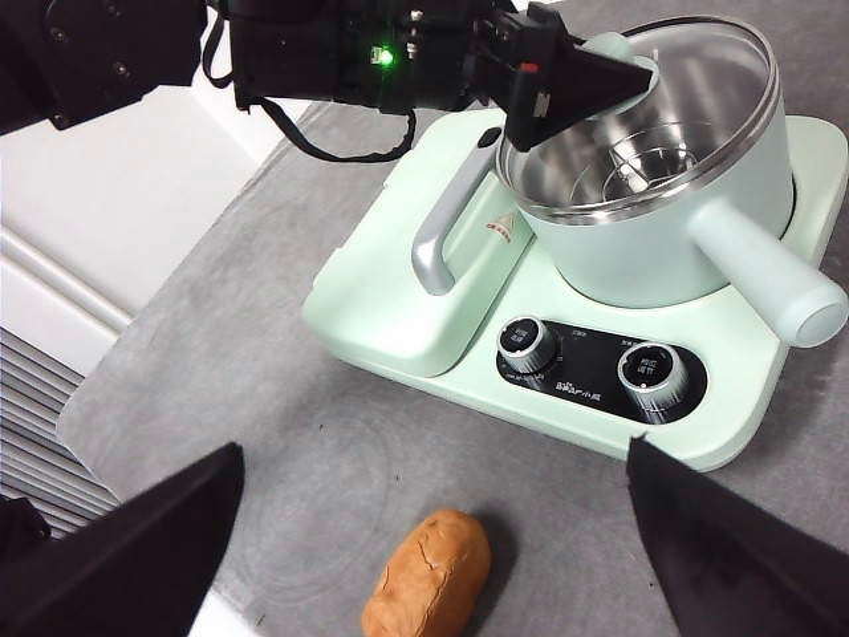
**If the image were rotated by 180 degrees, would the orange-brown oblong potato lie to the left or right of the lid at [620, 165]?**
right

**A person faces the camera. To push the lid toward the orange-brown oblong potato, which way should they slide it, their right or left?**
right

